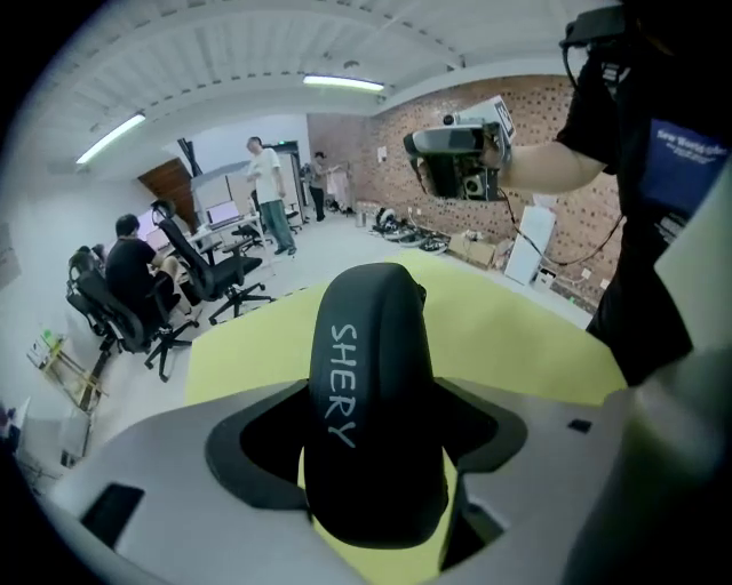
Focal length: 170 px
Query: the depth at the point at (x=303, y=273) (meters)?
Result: 2.03 m
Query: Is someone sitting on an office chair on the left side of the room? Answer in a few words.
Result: Yes, someone in dark clothes.
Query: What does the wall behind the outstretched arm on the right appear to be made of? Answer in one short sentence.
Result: It appears to be made of brick.
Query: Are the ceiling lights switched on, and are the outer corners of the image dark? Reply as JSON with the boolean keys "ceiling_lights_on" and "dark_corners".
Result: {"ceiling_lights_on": true, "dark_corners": true}
